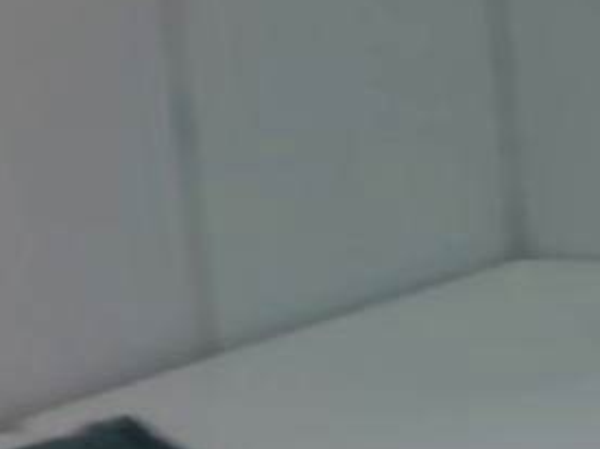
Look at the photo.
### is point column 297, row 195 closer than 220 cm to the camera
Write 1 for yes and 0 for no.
1

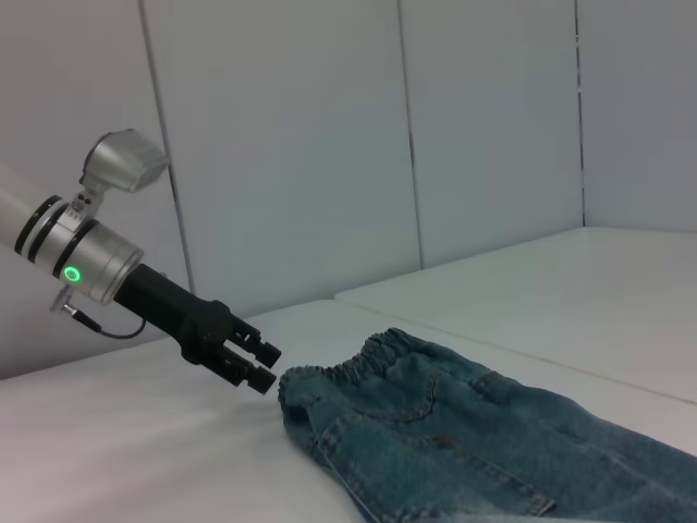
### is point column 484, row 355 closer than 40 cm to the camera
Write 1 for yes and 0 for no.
0

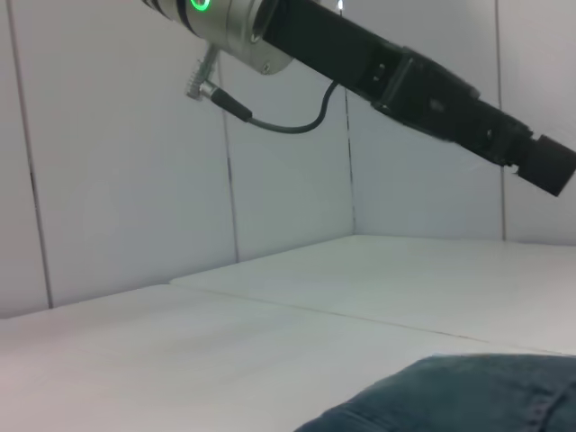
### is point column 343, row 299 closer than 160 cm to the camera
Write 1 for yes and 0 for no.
1

